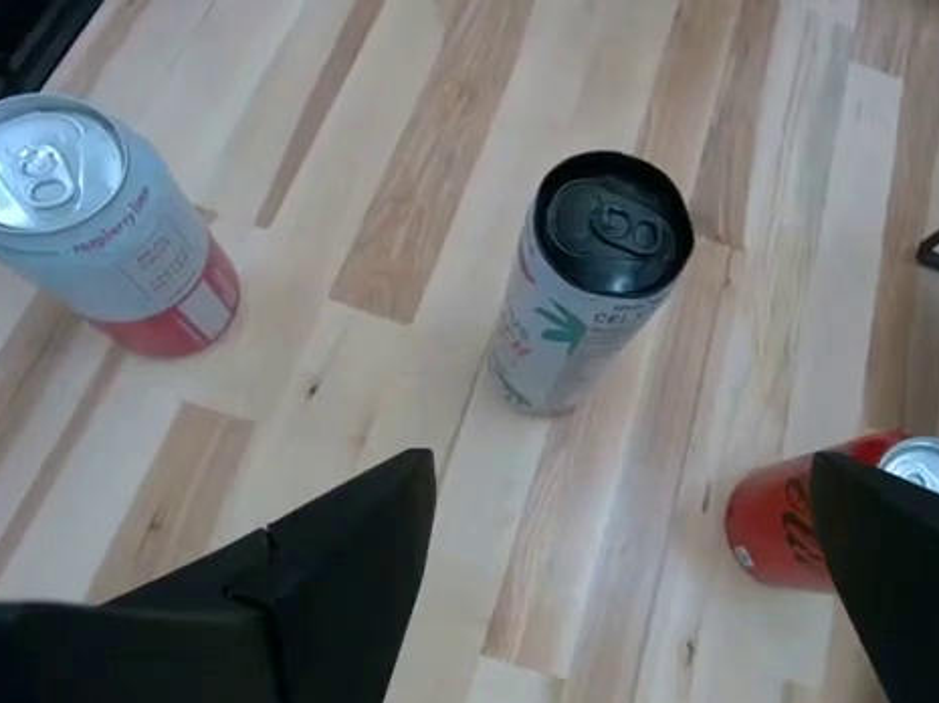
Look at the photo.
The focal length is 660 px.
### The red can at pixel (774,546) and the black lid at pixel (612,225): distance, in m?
About 0.173 meters apart.

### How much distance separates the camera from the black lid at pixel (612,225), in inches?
Somewhere near 8.5 inches.

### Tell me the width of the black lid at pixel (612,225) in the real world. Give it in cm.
That'd be about 5.2 centimeters.

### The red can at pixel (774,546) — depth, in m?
I'd say 0.299 meters.

